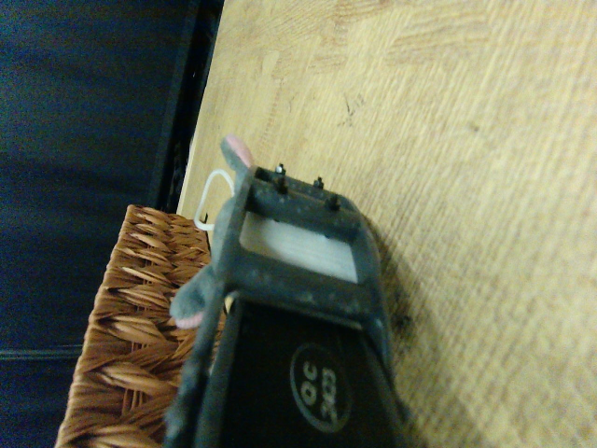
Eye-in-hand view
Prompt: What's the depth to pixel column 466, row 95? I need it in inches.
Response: Depth: 2.8 in.

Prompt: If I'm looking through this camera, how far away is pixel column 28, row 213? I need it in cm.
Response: About 60.0 cm from the camera.

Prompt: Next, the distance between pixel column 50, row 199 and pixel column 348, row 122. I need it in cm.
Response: 73.8 cm or so.

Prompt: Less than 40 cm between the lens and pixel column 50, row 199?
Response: nope

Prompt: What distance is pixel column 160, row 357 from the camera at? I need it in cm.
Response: Approximately 13.7 cm.

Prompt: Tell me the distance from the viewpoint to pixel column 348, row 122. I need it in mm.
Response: Close to 112 mm.

